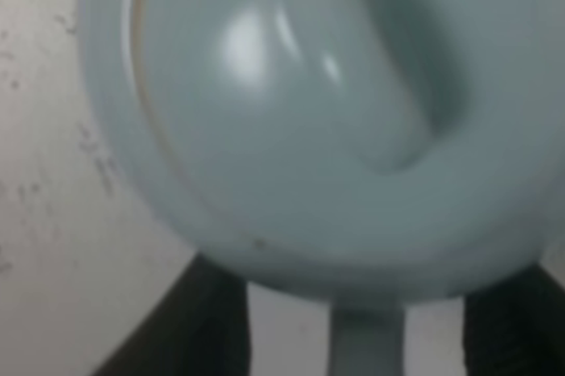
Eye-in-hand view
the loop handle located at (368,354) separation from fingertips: 20 mm
